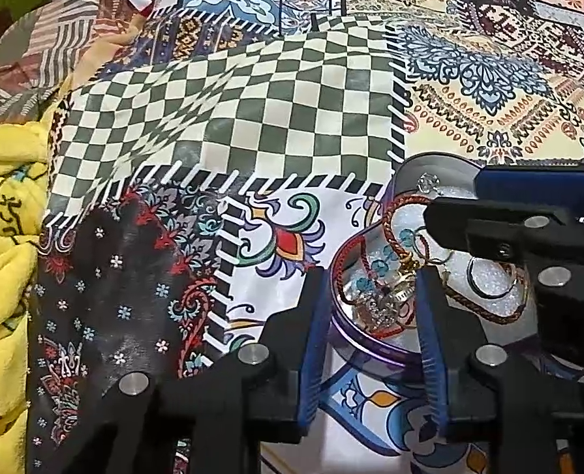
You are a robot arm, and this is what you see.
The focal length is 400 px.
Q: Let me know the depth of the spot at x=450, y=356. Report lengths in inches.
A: 3.1 in.
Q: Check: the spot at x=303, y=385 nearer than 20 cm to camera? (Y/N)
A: Y.
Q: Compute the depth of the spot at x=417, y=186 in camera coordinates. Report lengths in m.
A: 0.179 m.
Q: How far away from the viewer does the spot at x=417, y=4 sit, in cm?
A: 45.6 cm.
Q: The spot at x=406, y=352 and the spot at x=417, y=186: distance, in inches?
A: 3.2 in.
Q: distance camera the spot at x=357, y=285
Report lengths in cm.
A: 15.5 cm.
